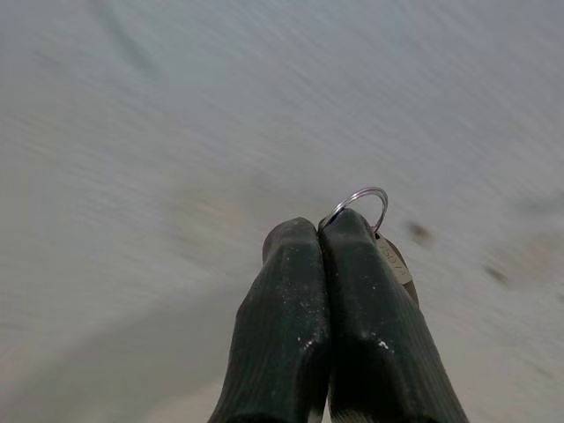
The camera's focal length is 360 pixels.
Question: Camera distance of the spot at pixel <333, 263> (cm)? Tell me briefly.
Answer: The depth is 7.2 centimeters.

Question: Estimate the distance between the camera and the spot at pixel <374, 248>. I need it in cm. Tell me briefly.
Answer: Maybe 7.4 centimeters.

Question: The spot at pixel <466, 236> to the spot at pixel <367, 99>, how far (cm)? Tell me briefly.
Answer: The distance is about 7.3 centimeters.

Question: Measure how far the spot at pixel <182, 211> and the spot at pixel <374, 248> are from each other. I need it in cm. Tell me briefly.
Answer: Close to 10.0 centimeters.

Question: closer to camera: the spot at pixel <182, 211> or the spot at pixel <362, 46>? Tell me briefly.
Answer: The spot at pixel <362, 46> is the nearer one.

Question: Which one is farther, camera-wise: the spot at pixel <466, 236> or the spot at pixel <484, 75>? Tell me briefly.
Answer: The spot at pixel <466, 236> is deeper.

